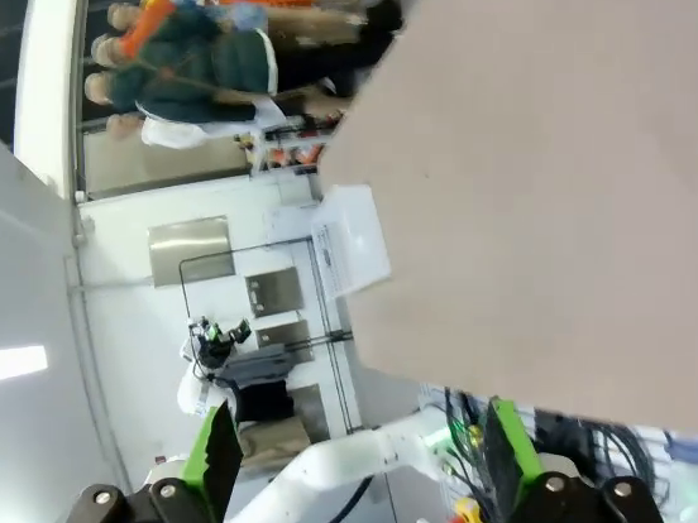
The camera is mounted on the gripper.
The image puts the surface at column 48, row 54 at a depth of 3.46 m.
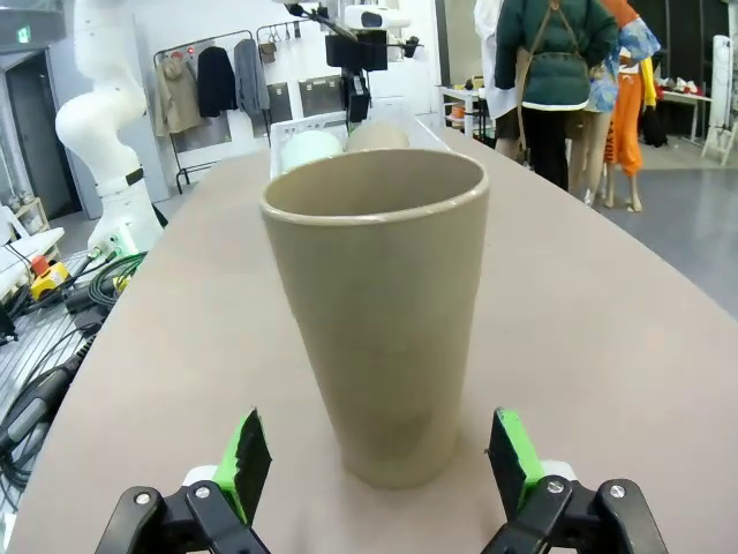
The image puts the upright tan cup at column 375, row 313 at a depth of 0.14 m.
